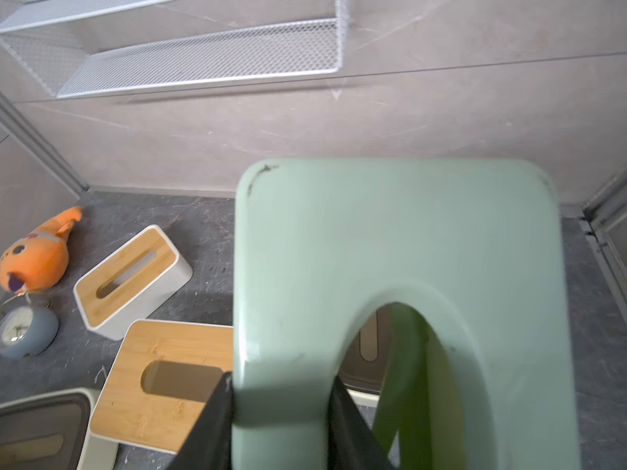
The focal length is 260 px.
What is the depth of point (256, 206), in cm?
8.5
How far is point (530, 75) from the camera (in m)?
0.34
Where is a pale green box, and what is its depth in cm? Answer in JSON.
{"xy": [390, 244], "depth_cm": 8.4}
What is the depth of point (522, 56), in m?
0.33
